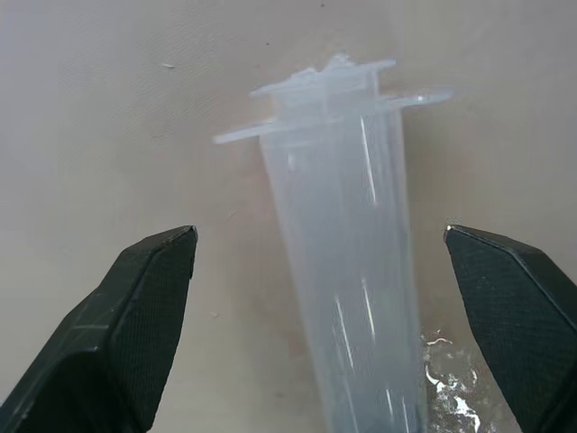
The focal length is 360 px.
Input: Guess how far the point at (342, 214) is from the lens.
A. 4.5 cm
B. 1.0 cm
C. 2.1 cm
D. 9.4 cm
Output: D. 9.4 cm
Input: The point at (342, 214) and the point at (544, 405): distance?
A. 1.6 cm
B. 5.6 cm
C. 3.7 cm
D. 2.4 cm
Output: B. 5.6 cm
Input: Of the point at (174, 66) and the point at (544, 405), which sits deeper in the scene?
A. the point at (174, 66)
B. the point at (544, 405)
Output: A. the point at (174, 66)
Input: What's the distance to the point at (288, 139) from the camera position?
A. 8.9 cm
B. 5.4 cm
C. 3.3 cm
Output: A. 8.9 cm
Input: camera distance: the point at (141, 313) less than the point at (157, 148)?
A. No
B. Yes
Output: B. Yes
